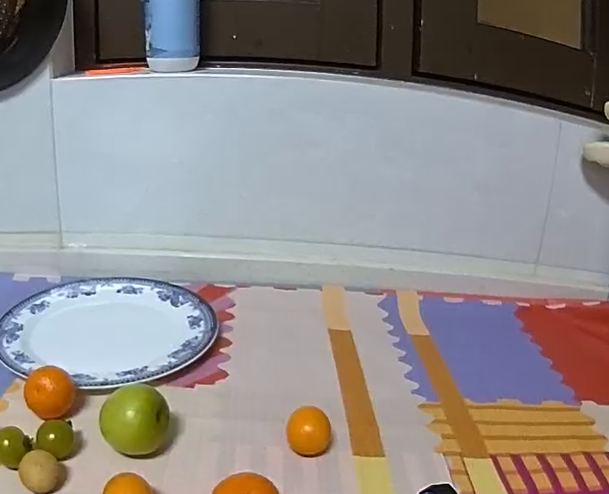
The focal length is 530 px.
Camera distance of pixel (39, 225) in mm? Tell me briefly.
Pixel (39, 225) has a depth from the camera of 577 millimetres.
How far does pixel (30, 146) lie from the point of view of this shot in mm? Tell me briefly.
The camera is separated from pixel (30, 146) by 544 millimetres.
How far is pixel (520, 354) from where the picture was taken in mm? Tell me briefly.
Pixel (520, 354) appears at a camera distance of 532 millimetres.
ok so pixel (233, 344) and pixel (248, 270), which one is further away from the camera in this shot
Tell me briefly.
As for pixel (233, 344) and pixel (248, 270), the farther away is pixel (248, 270).
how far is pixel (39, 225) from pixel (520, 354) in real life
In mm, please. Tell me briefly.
Pixel (39, 225) lies at a distance from pixel (520, 354) of about 568 millimetres.
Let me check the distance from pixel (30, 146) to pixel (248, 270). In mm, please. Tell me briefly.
Taking depth into account, pixel (30, 146) and pixel (248, 270) are 291 millimetres apart.
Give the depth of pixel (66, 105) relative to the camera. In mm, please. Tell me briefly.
The distance between the lens and pixel (66, 105) is 534 millimetres.
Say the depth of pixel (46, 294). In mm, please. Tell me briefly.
The depth of pixel (46, 294) is 527 millimetres.
